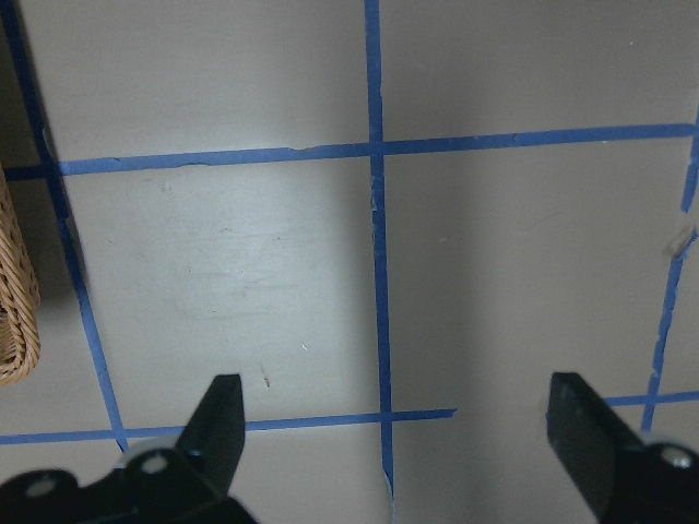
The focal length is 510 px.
1. Is the wicker basket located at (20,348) left or right of the gripper, and by how much?
Options: right: 24 centimetres | left: 24 centimetres
left: 24 centimetres
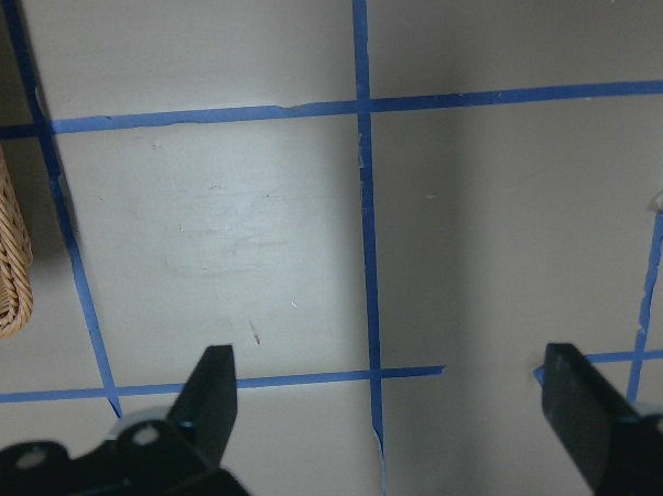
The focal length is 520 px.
2. Is the wicker basket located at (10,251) left or right of the gripper, and by how much?
Options: left: 24 centimetres | right: 24 centimetres
left: 24 centimetres
